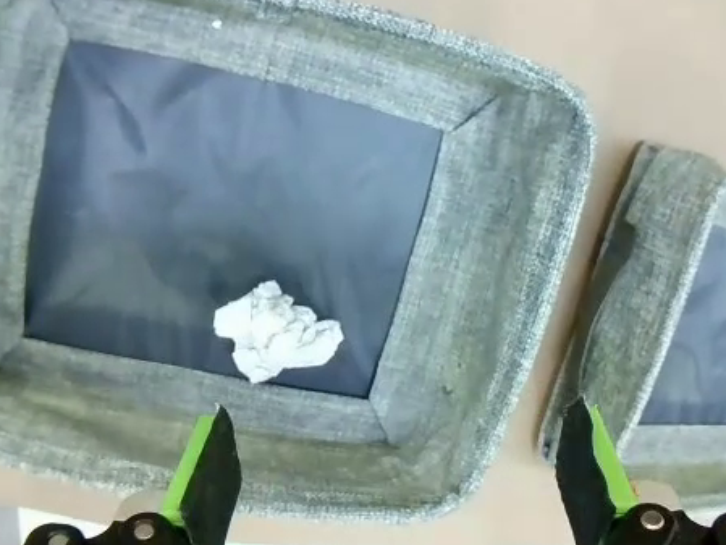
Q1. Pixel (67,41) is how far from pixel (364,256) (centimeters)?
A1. 19.5 cm

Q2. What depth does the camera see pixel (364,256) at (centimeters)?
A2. 31.6 cm

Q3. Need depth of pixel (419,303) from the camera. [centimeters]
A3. 32.6 cm

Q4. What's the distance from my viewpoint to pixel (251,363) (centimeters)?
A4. 30.2 cm

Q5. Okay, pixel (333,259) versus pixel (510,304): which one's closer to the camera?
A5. pixel (510,304)

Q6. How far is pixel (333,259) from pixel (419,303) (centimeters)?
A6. 5.4 cm

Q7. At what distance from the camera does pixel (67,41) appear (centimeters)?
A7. 25.4 cm

